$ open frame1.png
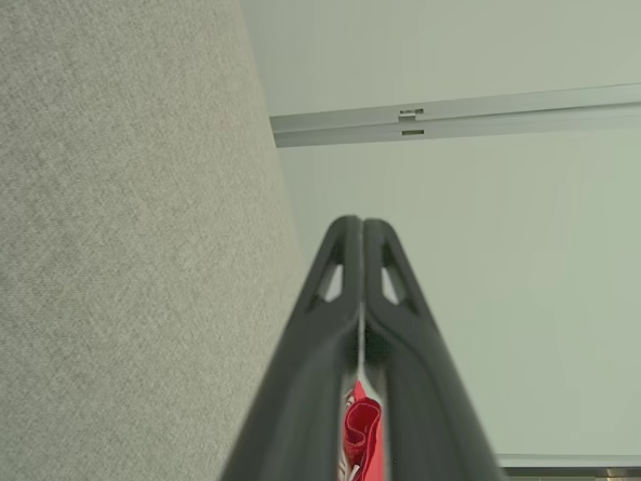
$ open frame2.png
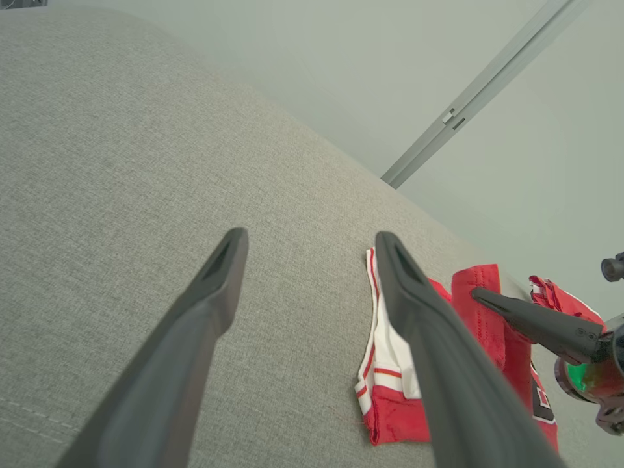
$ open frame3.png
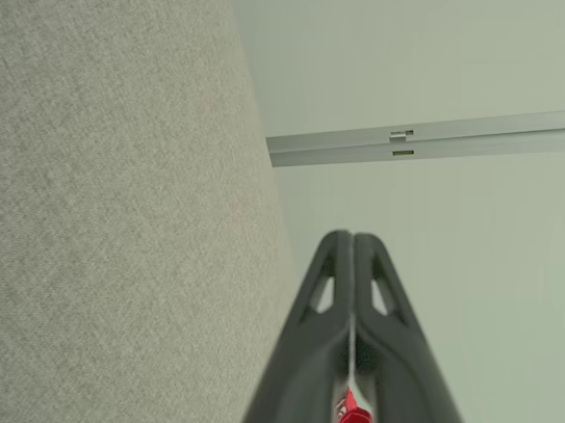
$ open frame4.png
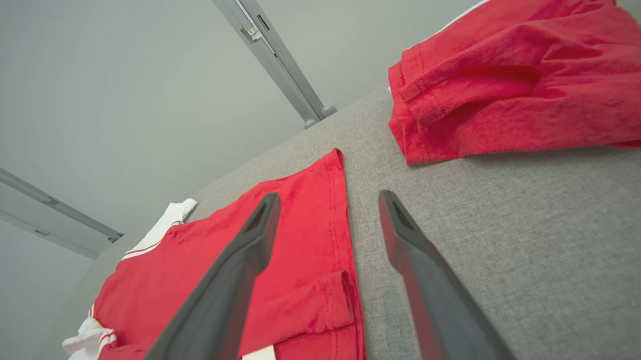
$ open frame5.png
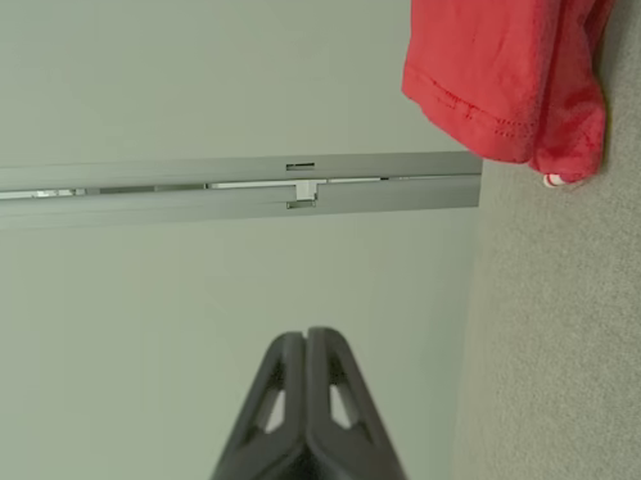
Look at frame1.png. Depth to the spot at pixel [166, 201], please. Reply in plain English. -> The spot at pixel [166, 201] sits about 10.4in away.
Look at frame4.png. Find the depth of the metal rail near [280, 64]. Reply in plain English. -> 23.1in, roughly.
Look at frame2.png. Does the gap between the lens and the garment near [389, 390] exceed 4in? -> Yes
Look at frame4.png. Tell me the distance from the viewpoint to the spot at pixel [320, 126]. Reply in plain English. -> It's 14.1in away.
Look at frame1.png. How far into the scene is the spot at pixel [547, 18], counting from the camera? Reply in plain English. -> Depth: 26.3in.
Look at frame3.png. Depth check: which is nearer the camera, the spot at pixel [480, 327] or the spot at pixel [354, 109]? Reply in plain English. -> I'd say the spot at pixel [354, 109].
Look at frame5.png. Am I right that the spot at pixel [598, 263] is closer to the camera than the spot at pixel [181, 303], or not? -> Yes
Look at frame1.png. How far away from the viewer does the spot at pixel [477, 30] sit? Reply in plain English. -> Roughly 27.1in.
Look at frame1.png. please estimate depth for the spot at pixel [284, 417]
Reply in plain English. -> About 2.5in.
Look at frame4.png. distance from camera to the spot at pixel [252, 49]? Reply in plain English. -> 22.1in from the camera.
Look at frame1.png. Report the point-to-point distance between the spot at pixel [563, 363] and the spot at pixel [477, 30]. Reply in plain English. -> ~30.2in
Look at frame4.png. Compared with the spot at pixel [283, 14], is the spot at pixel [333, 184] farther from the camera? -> No
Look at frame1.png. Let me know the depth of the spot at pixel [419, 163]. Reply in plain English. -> Estimated at 33.3in.
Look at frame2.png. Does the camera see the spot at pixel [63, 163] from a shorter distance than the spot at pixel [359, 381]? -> Yes
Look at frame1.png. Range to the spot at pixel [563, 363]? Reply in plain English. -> About 44.4in from the camera.
